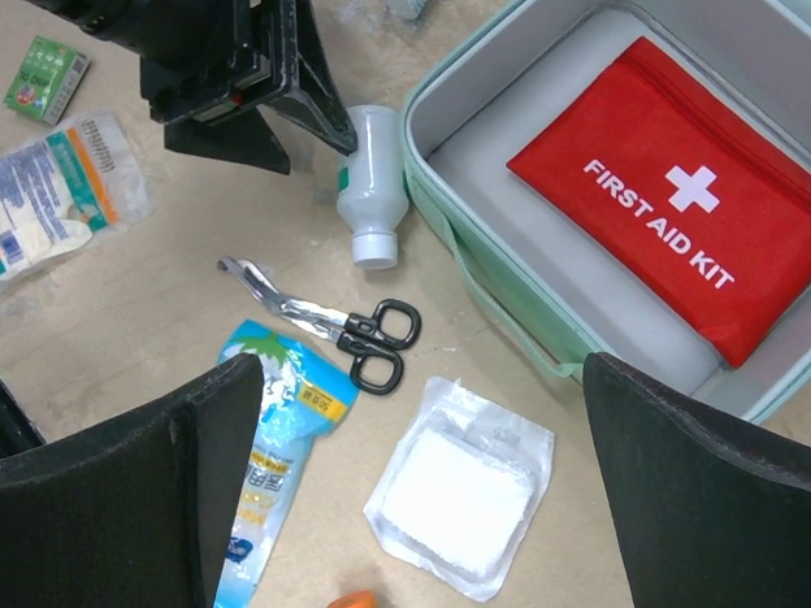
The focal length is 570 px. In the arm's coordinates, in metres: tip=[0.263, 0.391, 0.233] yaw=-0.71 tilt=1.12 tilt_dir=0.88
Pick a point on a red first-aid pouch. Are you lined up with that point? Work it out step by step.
Red first-aid pouch: pixel (667, 178)
Spot straight below the gripper: (440, 404)
Offset right in the picture ≈ 0.149 m
Offset up in the picture ≈ 0.140 m
Picture right, in the arm's axes = (cos(yaw), sin(yaw)) = (cos(-0.71), sin(-0.71)) = (0.758, -0.652)
Picture up, in the arm's axes = (-sin(yaw), cos(yaw)) = (0.652, 0.758)
Move = offset right × picture right + offset up × picture up = 0.149 × (0.758, -0.652) + 0.140 × (0.652, 0.758) = (0.204, 0.009) m
Goal = tip + move = (0.263, 0.391) + (0.204, 0.009) = (0.467, 0.400) m
Length of the move = √(0.204² + 0.009²) = 0.204 m
Lined up (within 0.02 m)? 0.204 ≥ 0.02, so no
